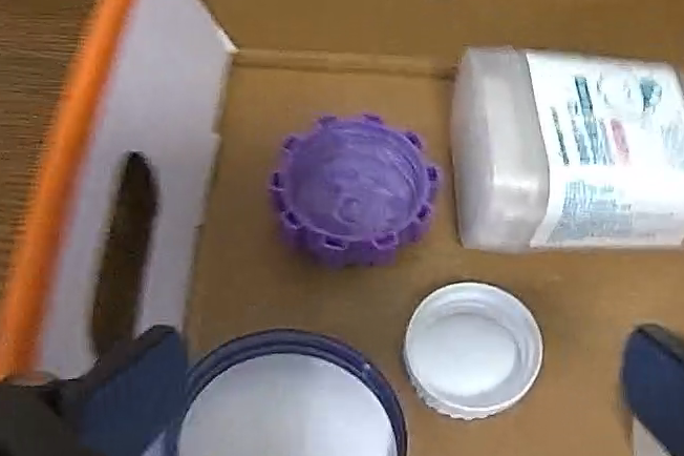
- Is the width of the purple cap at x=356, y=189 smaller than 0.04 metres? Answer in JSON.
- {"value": false}
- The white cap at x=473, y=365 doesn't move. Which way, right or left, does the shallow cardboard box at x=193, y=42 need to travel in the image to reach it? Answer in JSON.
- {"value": "right"}
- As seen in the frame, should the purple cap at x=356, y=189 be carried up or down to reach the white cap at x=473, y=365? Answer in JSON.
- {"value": "down"}
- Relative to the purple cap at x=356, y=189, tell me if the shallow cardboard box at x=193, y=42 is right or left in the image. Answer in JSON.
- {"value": "left"}
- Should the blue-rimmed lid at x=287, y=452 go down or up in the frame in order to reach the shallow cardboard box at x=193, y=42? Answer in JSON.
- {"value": "up"}
